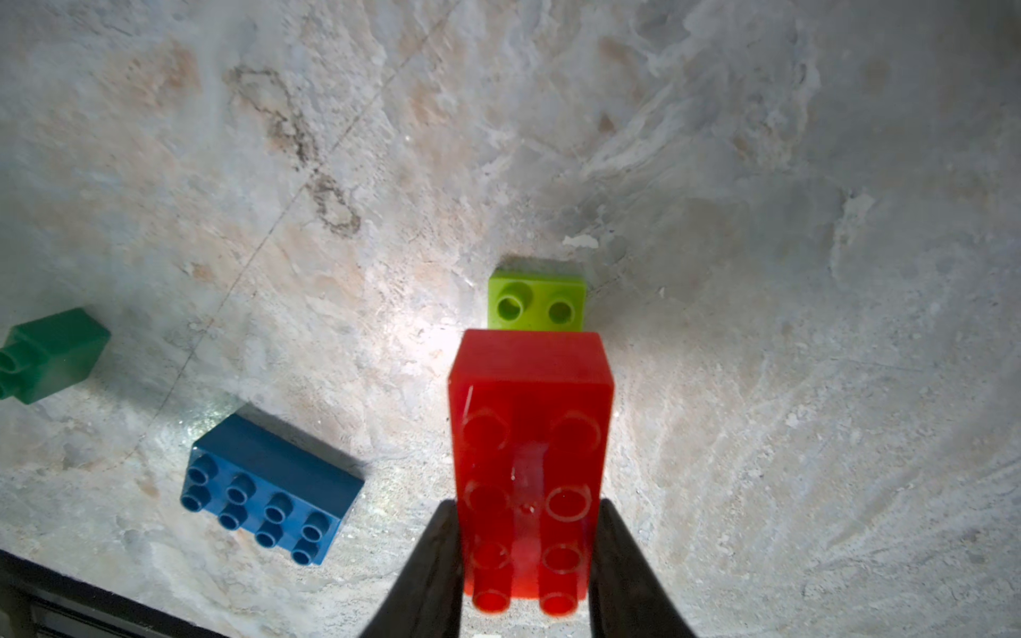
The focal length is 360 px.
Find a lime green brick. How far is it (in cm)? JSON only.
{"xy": [533, 302], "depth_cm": 11.5}
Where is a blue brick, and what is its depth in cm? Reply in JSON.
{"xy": [271, 490], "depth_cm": 14.2}
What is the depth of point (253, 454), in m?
0.146
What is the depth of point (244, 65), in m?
0.106
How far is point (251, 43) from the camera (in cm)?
10.4
